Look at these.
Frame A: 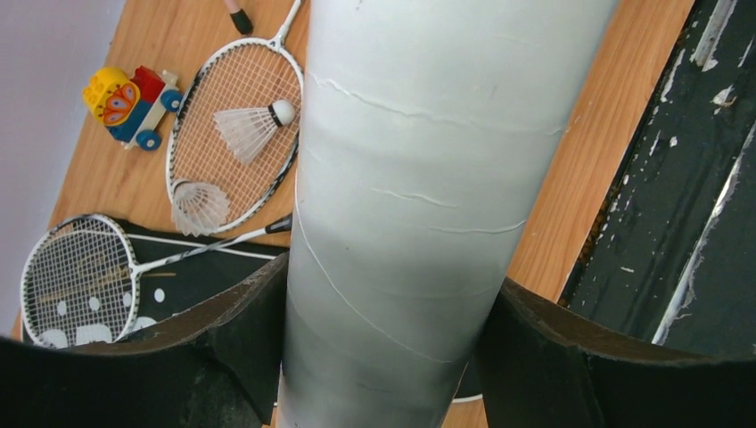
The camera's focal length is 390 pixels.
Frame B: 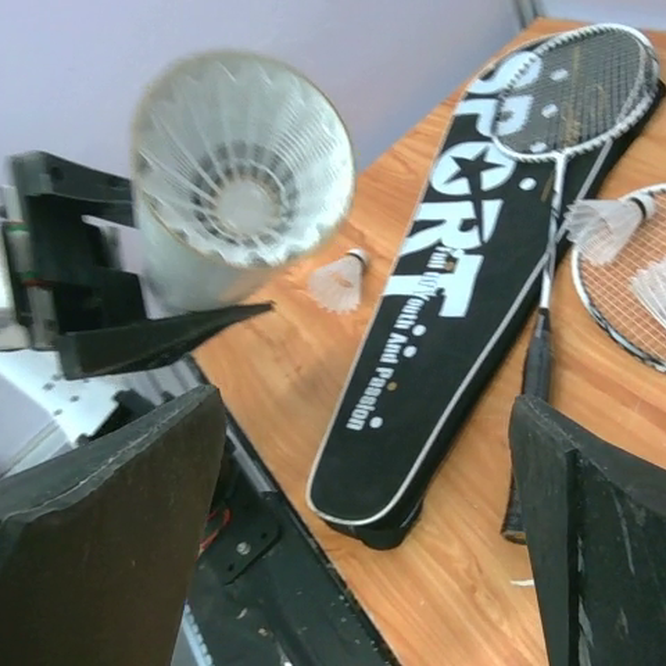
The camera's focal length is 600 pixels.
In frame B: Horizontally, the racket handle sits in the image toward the right.
